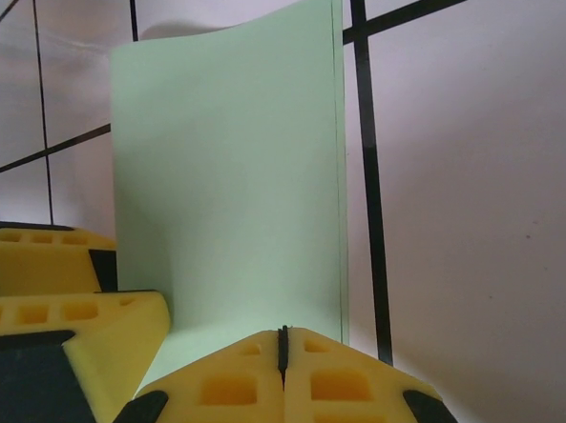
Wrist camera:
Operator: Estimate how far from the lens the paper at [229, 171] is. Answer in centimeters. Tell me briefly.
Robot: I'd estimate 12.5 cm.
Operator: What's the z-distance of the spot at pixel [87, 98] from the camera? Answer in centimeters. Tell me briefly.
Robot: Approximately 18.4 cm.
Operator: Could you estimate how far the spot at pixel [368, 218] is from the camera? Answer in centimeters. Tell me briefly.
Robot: That's 9.7 cm.
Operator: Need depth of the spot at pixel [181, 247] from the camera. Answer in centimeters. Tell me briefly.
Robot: The depth is 14.0 cm.
